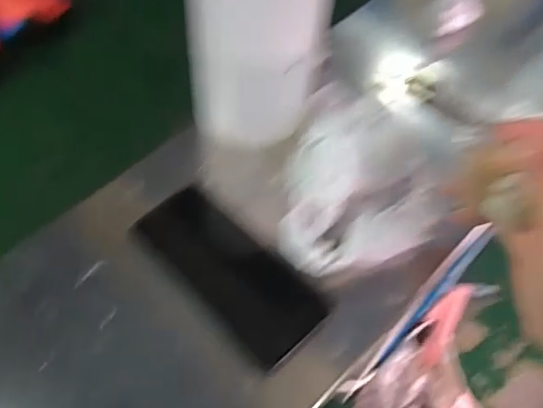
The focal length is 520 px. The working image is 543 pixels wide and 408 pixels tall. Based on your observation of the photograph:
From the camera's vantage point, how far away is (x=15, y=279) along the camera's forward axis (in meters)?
0.36

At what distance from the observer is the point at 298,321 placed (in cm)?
36.6

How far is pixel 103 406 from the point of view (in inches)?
12.56

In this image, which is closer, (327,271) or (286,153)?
(327,271)

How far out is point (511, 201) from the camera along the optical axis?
0.33 m

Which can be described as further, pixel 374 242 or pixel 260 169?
pixel 260 169

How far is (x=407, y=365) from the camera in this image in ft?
2.90

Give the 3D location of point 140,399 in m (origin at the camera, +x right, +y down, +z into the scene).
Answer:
(-0.085, 0.126, 0.322)

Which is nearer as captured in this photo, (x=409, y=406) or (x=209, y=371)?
(x=209, y=371)

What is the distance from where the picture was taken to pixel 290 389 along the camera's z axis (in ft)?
1.15

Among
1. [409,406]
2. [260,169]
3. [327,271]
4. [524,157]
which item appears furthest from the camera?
[409,406]

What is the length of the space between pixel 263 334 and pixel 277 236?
0.249ft

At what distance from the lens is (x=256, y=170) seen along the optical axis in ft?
1.45

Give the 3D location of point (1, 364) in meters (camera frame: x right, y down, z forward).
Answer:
(-0.184, 0.109, 0.329)

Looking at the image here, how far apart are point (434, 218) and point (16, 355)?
315 millimetres

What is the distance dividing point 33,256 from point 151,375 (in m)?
0.13

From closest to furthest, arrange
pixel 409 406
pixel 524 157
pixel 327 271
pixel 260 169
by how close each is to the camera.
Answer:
pixel 524 157 → pixel 327 271 → pixel 260 169 → pixel 409 406

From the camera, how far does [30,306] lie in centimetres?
35.6

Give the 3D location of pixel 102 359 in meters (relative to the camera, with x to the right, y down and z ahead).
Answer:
(-0.115, 0.106, 0.337)

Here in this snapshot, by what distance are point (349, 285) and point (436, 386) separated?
0.59 meters

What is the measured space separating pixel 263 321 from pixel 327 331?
0.146 feet

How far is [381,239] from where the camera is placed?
15.72 inches

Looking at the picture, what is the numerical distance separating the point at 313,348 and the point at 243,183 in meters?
0.14
